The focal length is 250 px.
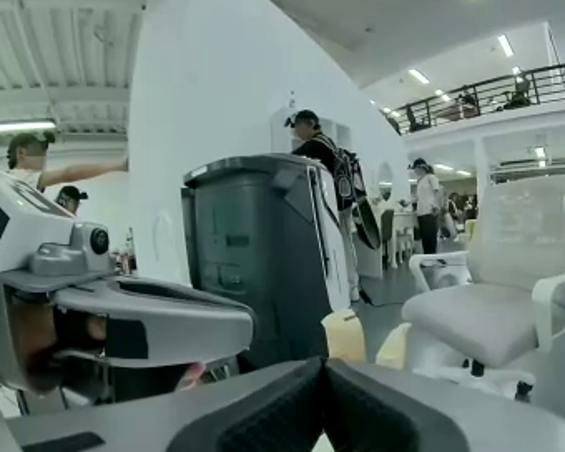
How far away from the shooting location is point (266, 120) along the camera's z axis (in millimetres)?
2488

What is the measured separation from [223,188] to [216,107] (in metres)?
1.42

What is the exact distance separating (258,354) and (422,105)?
6736 millimetres

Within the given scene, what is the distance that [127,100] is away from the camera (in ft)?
9.48

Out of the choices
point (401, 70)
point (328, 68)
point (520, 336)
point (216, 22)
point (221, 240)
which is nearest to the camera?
point (520, 336)

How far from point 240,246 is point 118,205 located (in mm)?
3921

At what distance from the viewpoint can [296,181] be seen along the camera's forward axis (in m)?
1.05

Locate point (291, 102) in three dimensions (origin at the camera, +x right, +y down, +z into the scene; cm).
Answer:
(7.2, -132.7, 255.3)

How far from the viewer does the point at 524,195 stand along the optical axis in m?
0.70

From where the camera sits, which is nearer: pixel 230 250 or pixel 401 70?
pixel 230 250

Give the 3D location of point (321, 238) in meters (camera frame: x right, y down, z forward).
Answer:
(0.178, 0.057, 1.140)

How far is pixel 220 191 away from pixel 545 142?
6.58 m

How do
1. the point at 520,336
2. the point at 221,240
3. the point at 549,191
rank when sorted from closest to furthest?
1. the point at 520,336
2. the point at 549,191
3. the point at 221,240

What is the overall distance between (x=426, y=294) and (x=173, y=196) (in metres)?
1.25

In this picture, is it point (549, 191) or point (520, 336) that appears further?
point (549, 191)

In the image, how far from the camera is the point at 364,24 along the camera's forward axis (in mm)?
4538

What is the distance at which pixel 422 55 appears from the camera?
4.89 metres

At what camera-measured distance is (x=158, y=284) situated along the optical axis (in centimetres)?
17.0

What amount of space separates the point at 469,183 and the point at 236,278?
7001 mm

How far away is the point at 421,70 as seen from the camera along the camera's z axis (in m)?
5.55

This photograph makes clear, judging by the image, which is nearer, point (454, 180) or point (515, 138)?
point (515, 138)

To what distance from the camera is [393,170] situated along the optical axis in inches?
137.97

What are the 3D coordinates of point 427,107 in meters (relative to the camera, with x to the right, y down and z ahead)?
(3.391, -2.908, 5.074)
